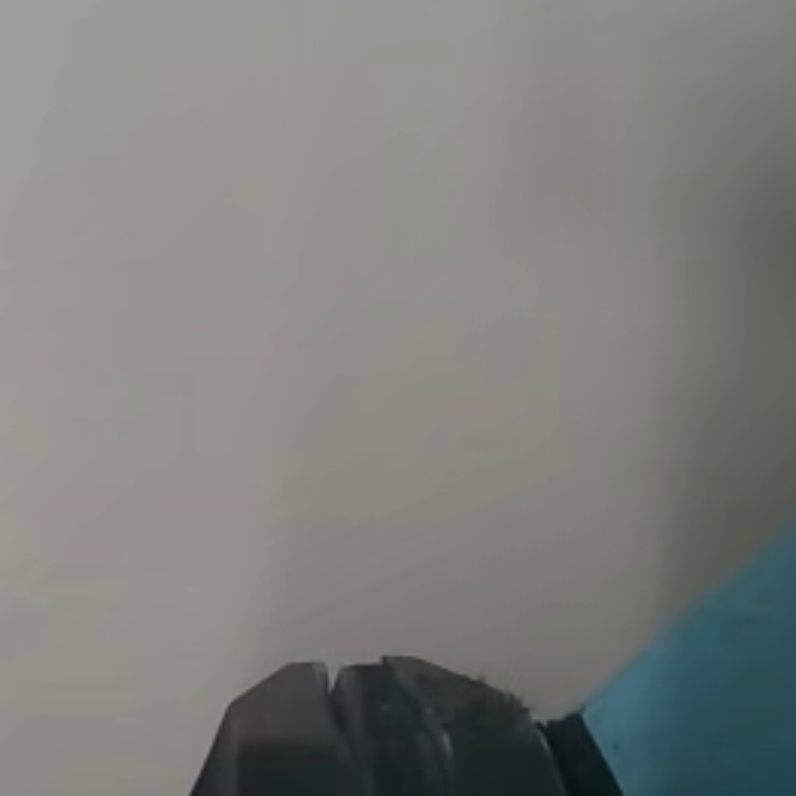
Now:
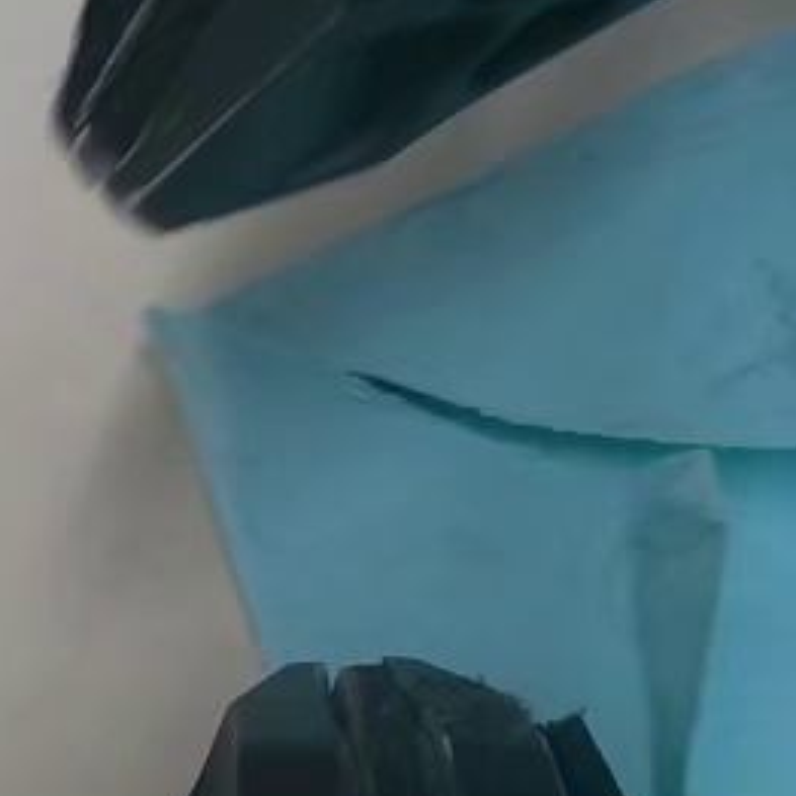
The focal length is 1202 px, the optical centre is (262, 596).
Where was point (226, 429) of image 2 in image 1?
hidden
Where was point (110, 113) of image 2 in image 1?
moved
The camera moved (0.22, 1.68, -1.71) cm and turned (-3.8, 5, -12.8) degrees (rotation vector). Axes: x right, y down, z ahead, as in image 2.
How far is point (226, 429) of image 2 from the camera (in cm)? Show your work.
Match in image 1: hidden, so can't triangulate
Depth by eye ≈ 11.7 cm
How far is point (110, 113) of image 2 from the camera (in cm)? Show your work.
Match in image 1: it moved, so can't triangulate
Depth by eye ≈ 8.2 cm
